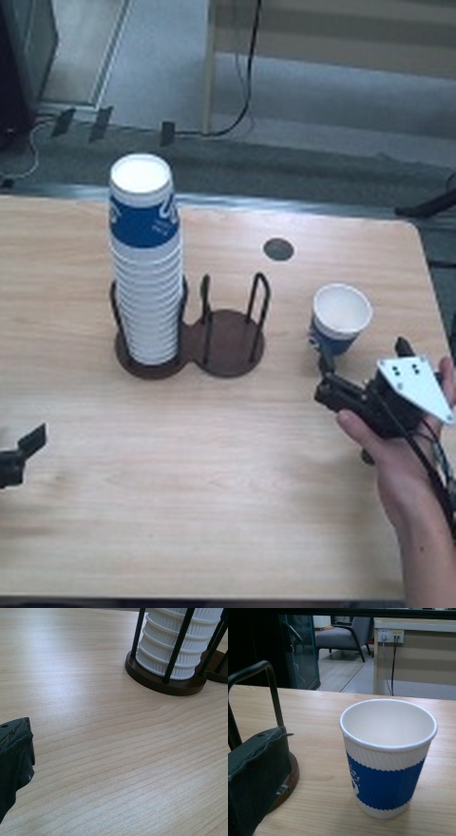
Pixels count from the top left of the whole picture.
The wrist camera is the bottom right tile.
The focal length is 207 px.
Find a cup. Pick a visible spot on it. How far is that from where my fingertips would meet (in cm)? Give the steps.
Where the fingertips would meet: pixel (389, 733), depth ≈ 11.2 cm
Cup: pixel (389, 754), depth ≈ 14.1 cm
Forward = object depth - fingertip depth = 14.1 - 11.2 = 2.9 cm
Right of the fingertips ≈ 0.2 cm
Down from the fingertips ≈ 1.6 cm
Distance = √(forward² + right² + down²) = √(2.9² + 0.2² + 1.6²) = 3.3 cm
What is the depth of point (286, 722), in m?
0.34
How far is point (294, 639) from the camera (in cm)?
155.8
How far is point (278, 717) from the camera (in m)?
0.22
